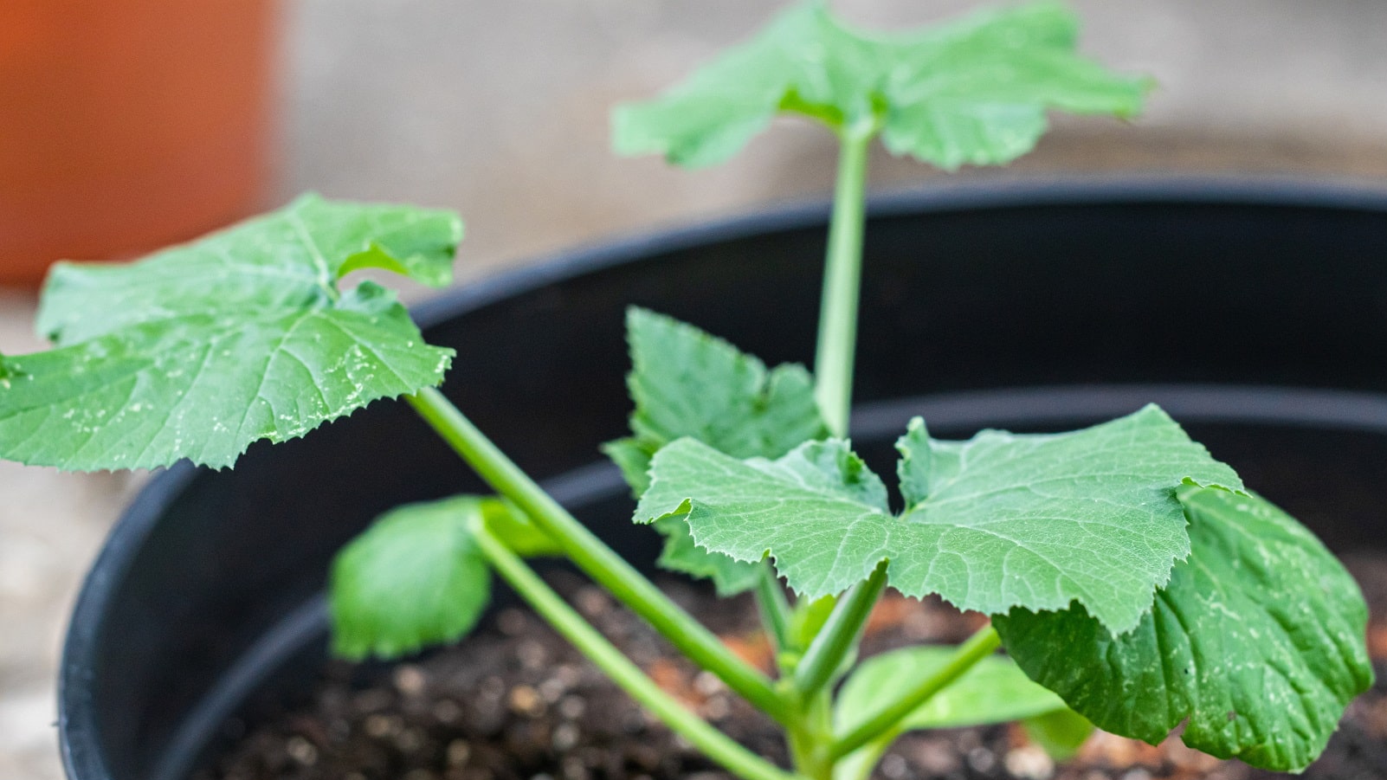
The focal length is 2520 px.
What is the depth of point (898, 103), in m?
0.589
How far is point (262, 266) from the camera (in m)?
0.494
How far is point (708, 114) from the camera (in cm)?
58.9
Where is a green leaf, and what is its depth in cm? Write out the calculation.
Location: (958, 512)
Edges: (636, 512), (1239, 485)
Size in the image = √((1239 − 636)² + (512 − 485)²) = 604 px
Actual size ≈ 10.1 cm
Depth = focal length × actual size / size in the image = 2520 × 10.1 / 604 = 42.1 cm
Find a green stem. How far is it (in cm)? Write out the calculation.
Location: (597, 555)
Edges: (410, 396), (787, 720)
Size in the image = √((787 − 410)² + (720 − 396)²) = 497 px
Actual size ≈ 9.8 cm
Depth = focal length × actual size / size in the image = 2520 × 9.8 / 497 = 49.7 cm
